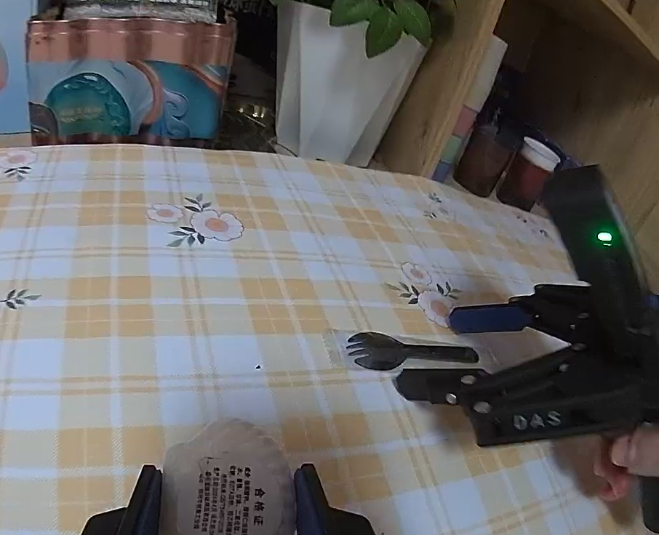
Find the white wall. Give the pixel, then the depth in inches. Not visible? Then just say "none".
none
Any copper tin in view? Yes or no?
Yes.
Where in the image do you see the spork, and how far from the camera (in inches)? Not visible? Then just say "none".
(411, 354), 10.9 inches
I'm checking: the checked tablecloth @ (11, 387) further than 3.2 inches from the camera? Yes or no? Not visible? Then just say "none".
Yes.
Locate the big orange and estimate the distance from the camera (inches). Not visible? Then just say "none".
none
